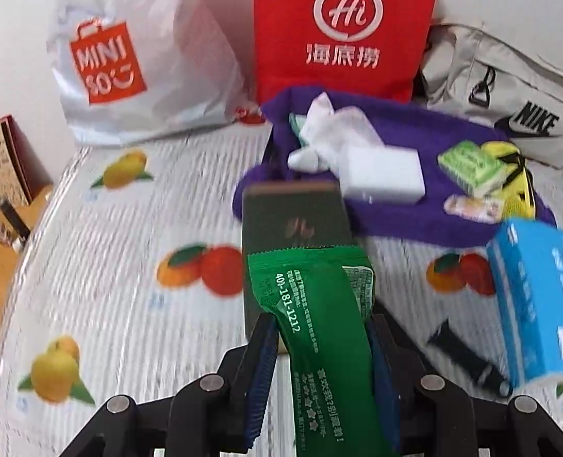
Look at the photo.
### How far from the camera would you say pixel (352, 6) is? Answer in a sentence.
It's about 311 mm away.

### depth of pixel (194, 316)
Tell me briefly.
Somewhere near 248 mm.

### How far away from the viewer does pixel (304, 306) sit? Answer in a sentence.
That's 120 mm.

### What's the z-distance of pixel (280, 48) from the camera? Tell me briefly.
Roughly 365 mm from the viewpoint.

### How much distance separates the camera from pixel (412, 123)? Tell me briefly.
Somewhere near 404 mm.

### Is the separation between pixel (201, 4) and the camera under 200 mm?
No.

